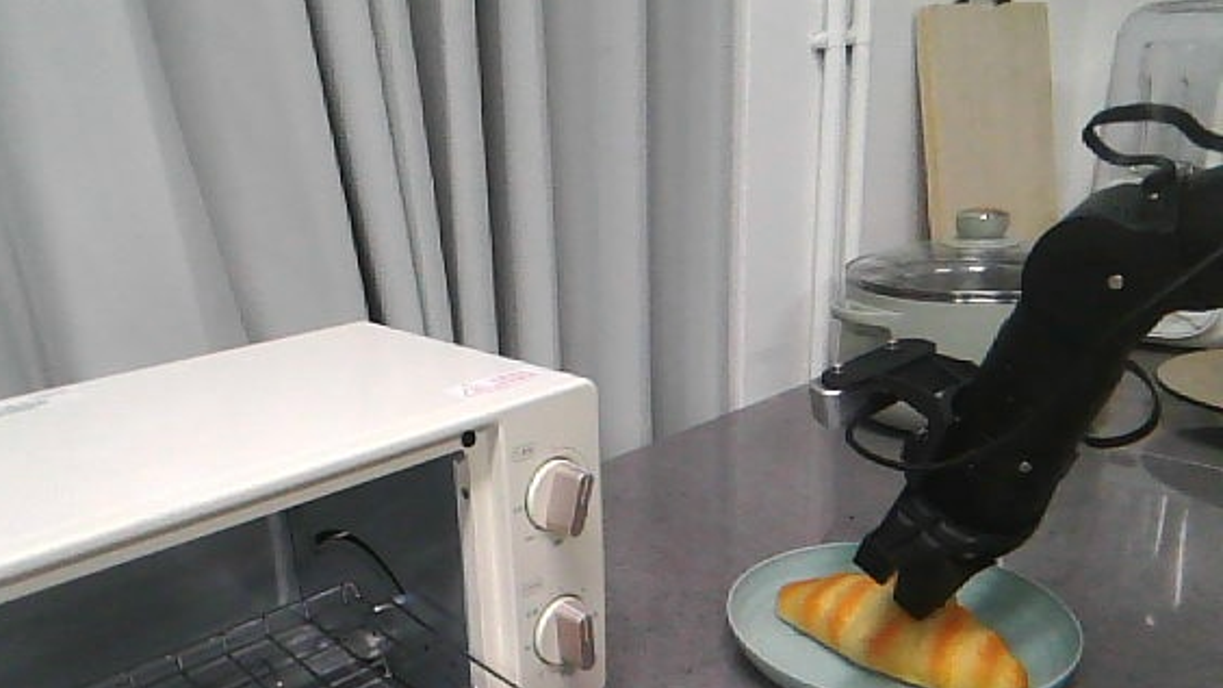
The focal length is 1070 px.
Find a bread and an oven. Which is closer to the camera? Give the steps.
Bread: at (903, 634), depth ≈ 60.5 cm
Oven: at (163, 452), depth ≈ 44.3 cm
Depths: 44.3 < 60.5
Closer: oven
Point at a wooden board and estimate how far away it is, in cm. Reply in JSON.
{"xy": [985, 107], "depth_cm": 121.6}
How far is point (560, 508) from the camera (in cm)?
50.2
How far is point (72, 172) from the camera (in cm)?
62.7
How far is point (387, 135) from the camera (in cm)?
76.6
